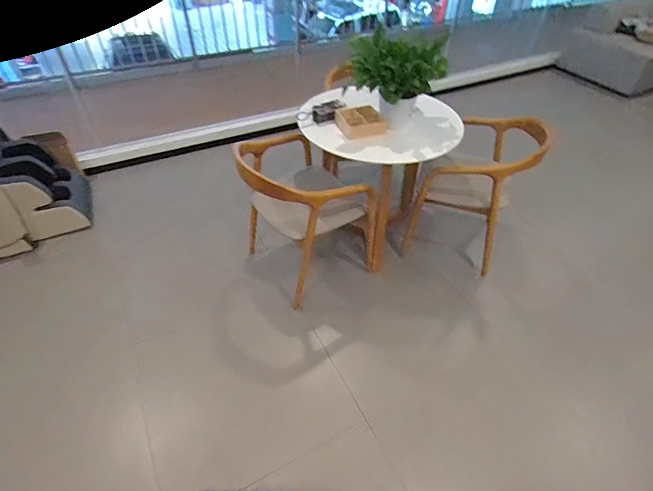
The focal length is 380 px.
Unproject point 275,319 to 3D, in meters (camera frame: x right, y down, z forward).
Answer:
(-0.258, 0.376, 1.923)

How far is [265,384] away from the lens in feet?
5.651

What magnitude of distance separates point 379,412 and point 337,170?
1254 mm

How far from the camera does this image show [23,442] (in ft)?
5.293

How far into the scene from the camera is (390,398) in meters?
1.595

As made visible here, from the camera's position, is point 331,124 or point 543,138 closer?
point 331,124

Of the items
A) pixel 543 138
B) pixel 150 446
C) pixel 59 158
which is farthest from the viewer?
pixel 59 158

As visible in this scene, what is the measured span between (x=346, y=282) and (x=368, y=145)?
2.751 ft

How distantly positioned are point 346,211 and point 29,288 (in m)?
1.856

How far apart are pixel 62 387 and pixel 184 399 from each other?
66.5 cm

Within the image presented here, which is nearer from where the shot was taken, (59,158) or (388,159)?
(388,159)

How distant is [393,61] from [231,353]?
1501 millimetres

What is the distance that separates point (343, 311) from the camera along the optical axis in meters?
2.168

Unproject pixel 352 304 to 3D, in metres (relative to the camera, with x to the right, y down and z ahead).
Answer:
(0.149, 0.338, 2.166)

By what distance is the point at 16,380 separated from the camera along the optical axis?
5.984 ft

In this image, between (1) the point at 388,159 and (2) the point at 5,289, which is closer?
(1) the point at 388,159

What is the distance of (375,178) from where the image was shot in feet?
6.584

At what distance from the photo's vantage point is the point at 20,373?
1.855 meters

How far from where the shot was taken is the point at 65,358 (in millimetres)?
1955

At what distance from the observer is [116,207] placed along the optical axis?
2.404 m

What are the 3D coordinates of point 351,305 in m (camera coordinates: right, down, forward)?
(0.143, 0.344, 2.167)

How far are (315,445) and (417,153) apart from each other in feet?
4.254

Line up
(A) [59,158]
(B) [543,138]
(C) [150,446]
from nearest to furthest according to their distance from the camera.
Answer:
(C) [150,446]
(B) [543,138]
(A) [59,158]
